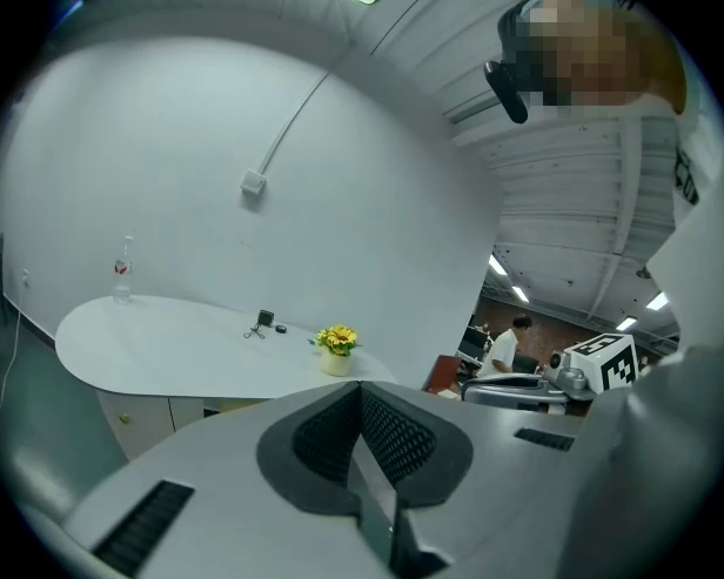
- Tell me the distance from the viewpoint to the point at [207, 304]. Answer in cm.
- approx. 64.1 centimetres
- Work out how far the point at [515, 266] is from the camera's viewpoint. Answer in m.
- approx. 2.667 metres
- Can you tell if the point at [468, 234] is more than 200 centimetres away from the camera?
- no
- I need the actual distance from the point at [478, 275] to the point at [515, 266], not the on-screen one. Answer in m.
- approx. 2.252 metres
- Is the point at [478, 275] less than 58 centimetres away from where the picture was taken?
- no
